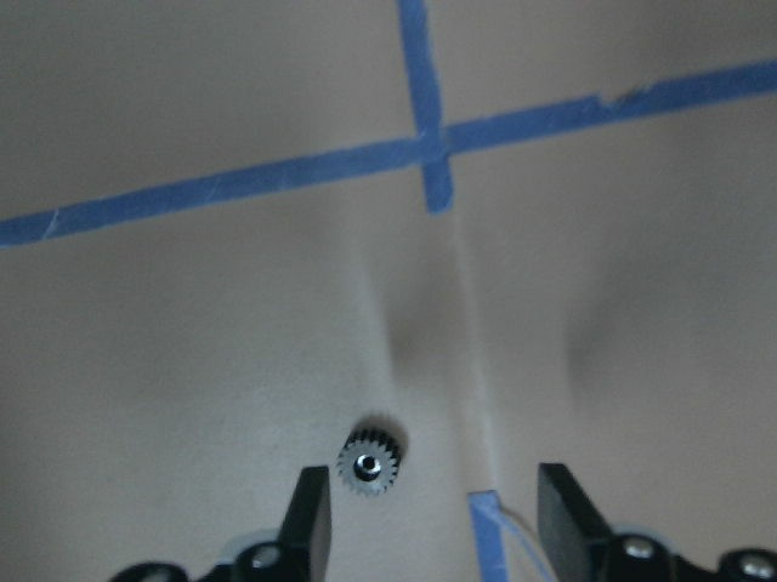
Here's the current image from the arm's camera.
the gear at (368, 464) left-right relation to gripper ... Left.
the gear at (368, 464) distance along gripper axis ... 1.9 in.
